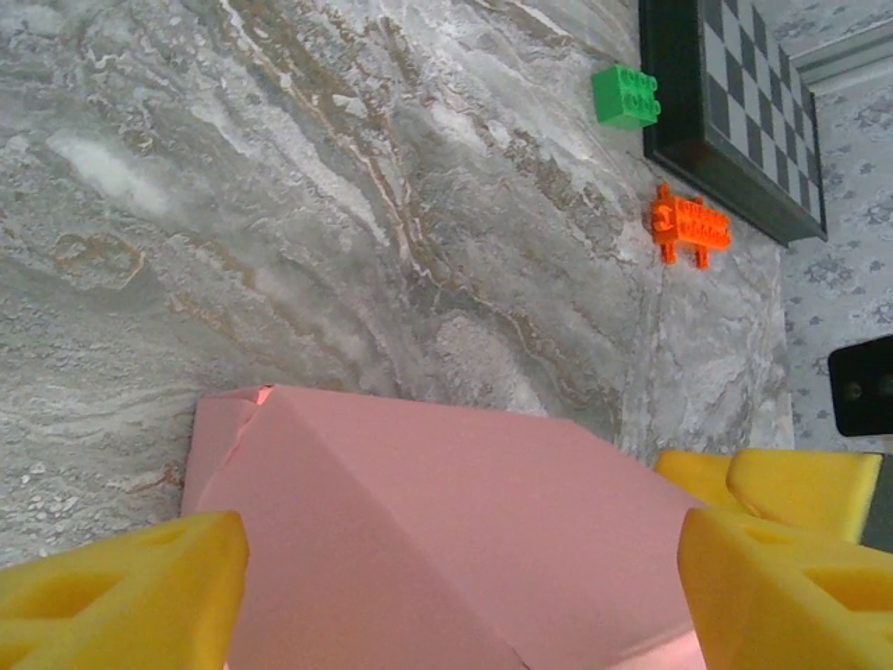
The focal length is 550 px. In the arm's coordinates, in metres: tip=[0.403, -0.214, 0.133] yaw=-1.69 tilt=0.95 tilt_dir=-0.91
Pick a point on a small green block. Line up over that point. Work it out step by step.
Small green block: pixel (625, 95)
Going straight down, the gripper lands at: (389, 526)
Offset right in the image: about 0.233 m
Offset up in the image: about 0.227 m
Image right, in the arm's axes = (cos(yaw), sin(yaw)) = (cos(-1.69), sin(-1.69)) = (-0.119, -0.993)
Image up, in the arm's axes = (-sin(yaw), cos(yaw)) = (0.993, -0.119)
Move = offset right * image right + offset up * image up = 0.233 * (-0.119, -0.993) + 0.227 * (0.993, -0.119) = (0.198, -0.258) m
New position = tip + move = (0.403, -0.214) + (0.198, -0.258) = (0.601, -0.472) m
Distance to move = sqrt(0.198^2 + (-0.258)^2) = 0.325 m
Lined up before moving (within 0.02 m)? 0.325 >= 0.02, so no
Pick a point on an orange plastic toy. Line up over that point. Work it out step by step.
Orange plastic toy: pixel (691, 224)
Going straight down, the gripper lands at: (389, 526)
Offset right in the image: about 0.326 m
Offset up in the image: about 0.166 m
Image right, in the arm's axes = (cos(yaw), sin(yaw)) = (cos(-1.69), sin(-1.69)) = (-0.119, -0.993)
Image up, in the arm's axes = (-sin(yaw), cos(yaw)) = (0.993, -0.119)
Move = offset right * image right + offset up * image up = 0.326 * (-0.119, -0.993) + 0.166 * (0.993, -0.119) = (0.126, -0.343) m
New position = tip + move = (0.403, -0.214) + (0.126, -0.343) = (0.529, -0.557) m
Distance to move = sqrt(0.126^2 + (-0.343)^2) = 0.365 m
Lined up before moving (within 0.02 m)? 0.365 >= 0.02, so no
